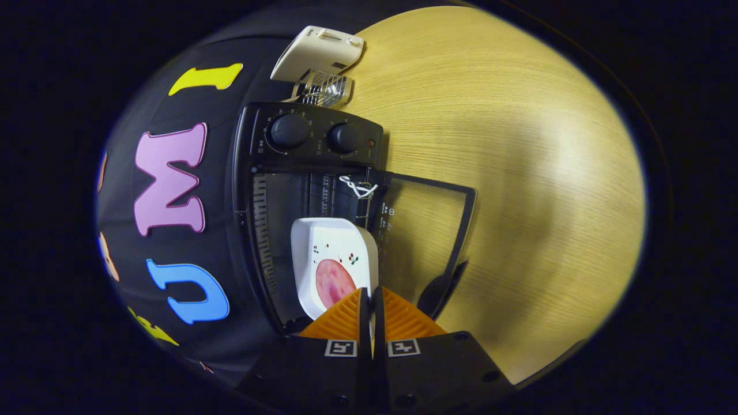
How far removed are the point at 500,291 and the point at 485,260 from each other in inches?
1.73

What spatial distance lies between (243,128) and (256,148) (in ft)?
0.09

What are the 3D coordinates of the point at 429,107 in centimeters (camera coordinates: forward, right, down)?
(19.3, 6.9, -14.9)

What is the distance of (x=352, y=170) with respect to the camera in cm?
20.7

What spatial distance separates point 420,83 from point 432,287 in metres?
0.30

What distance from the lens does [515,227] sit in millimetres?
130

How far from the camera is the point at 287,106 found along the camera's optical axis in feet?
0.44

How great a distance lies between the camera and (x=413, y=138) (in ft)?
0.69

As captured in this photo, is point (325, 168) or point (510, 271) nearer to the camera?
point (510, 271)

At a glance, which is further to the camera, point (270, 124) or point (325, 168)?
point (325, 168)

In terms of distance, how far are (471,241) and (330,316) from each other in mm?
144

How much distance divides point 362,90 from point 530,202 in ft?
1.12

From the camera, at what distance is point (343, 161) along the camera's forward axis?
19.0 centimetres

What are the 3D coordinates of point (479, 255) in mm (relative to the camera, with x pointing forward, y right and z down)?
(153, 101, 50)

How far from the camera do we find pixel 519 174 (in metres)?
0.13

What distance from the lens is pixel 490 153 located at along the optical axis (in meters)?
0.15

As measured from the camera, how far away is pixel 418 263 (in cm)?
20.2

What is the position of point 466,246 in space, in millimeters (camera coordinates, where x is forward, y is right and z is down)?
(164, 90, 42)

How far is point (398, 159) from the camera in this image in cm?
22.8

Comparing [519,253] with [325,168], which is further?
[325,168]

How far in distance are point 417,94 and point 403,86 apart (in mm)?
38
